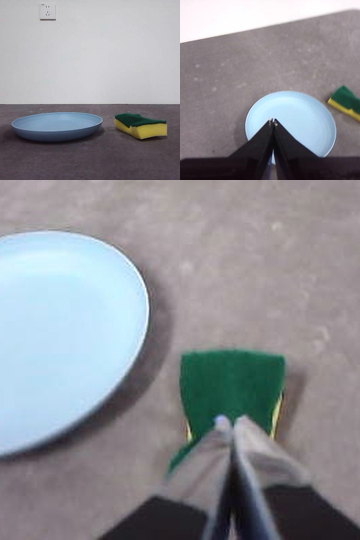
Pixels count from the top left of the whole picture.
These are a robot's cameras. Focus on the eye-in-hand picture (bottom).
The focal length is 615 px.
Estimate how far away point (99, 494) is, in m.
0.374
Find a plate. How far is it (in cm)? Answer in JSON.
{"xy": [4, 342], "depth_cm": 45.0}
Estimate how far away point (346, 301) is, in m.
0.454
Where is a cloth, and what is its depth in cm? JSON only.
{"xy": [231, 386], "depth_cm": 37.6}
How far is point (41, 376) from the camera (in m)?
0.427
